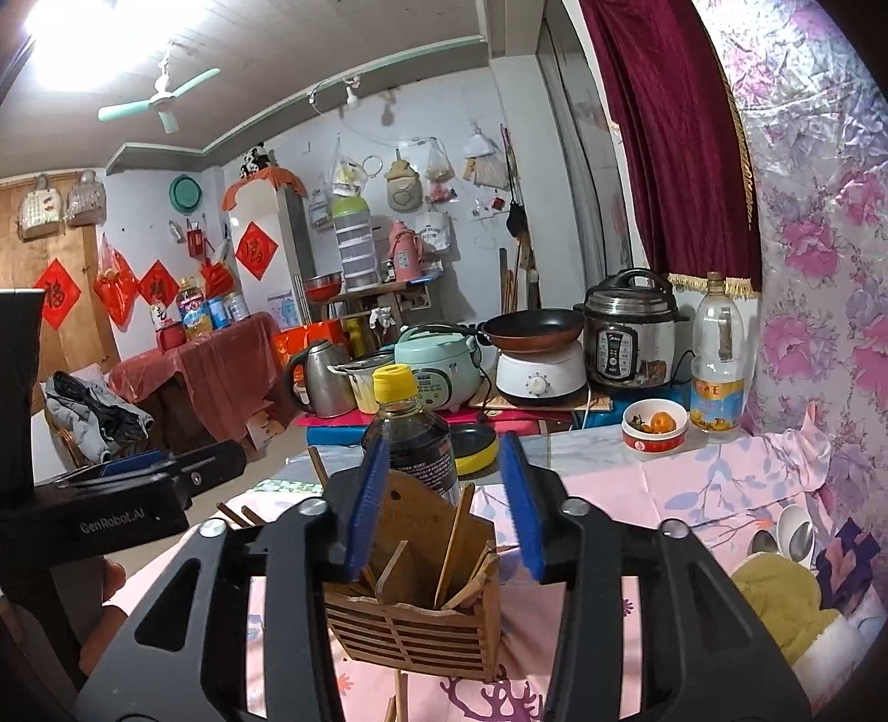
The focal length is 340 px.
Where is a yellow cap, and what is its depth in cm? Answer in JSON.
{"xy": [393, 382], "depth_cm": 25.8}
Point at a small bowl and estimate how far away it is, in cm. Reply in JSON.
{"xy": [642, 442], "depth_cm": 45.7}
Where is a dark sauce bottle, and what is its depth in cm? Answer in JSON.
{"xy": [417, 435], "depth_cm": 25.3}
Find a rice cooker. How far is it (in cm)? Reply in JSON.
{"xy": [630, 322], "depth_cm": 67.5}
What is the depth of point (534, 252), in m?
2.004
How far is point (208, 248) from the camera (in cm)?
236.5
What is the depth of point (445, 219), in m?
2.170
